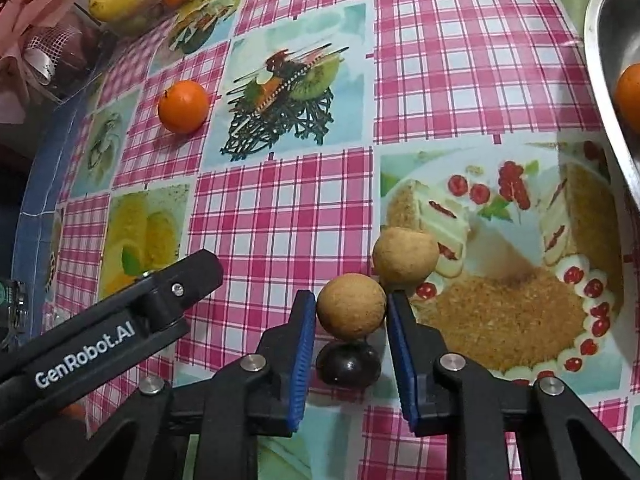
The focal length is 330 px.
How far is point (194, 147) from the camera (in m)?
0.222
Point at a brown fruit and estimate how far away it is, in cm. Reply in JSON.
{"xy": [350, 305], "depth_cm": 11.4}
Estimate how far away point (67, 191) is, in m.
0.307
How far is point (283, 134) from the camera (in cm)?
19.1
